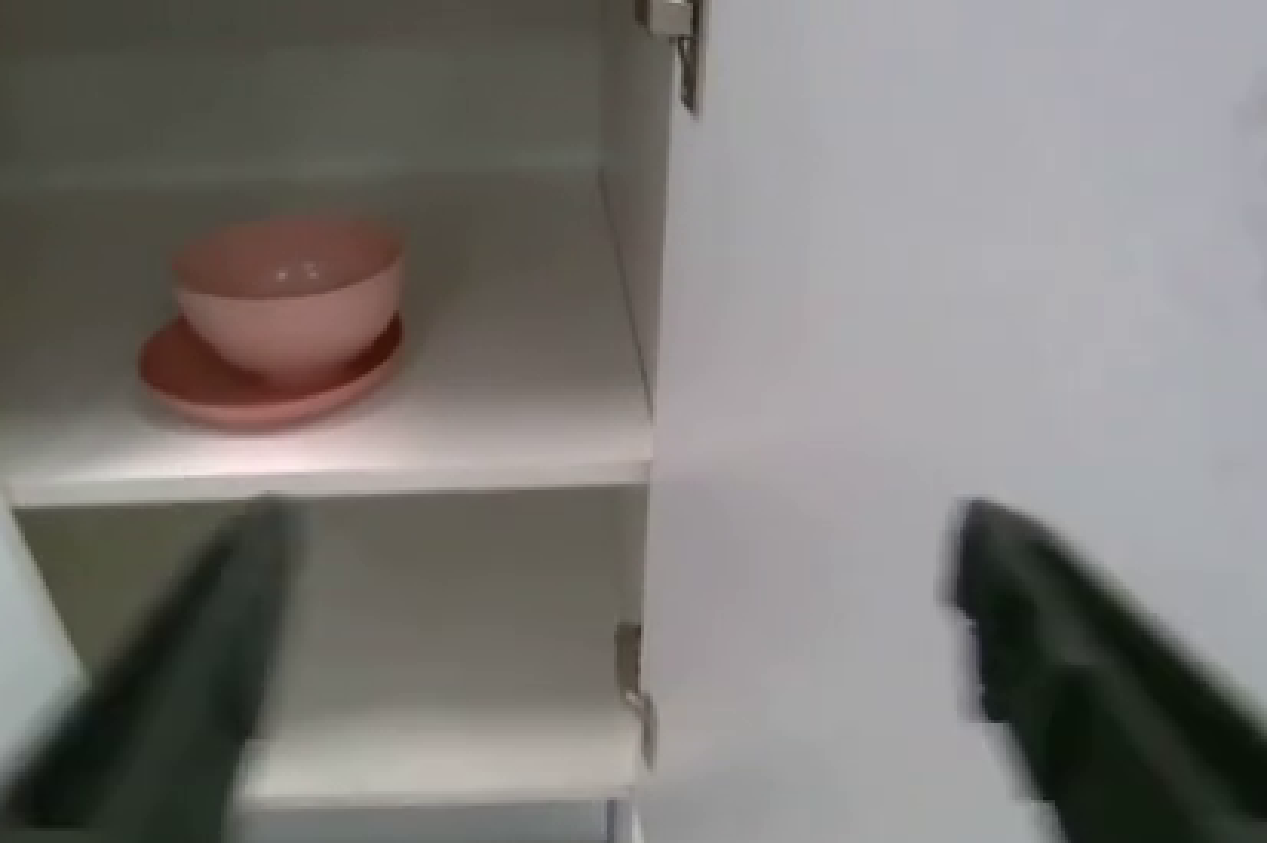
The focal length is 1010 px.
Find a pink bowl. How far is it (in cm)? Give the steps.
Position in the image: (289, 332)
Edge pixels: (179, 300), (397, 300)
Size in the image = 397 - 179 = 218 px
Real size: about 12.2 cm
Depth = focal length * real size / size in the image = 1010 * 12.2 / 218 = 56.5 cm
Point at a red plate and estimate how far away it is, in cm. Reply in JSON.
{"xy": [207, 387], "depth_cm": 59.3}
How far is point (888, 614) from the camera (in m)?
0.327
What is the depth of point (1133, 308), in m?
0.203
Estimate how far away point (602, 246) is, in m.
0.730
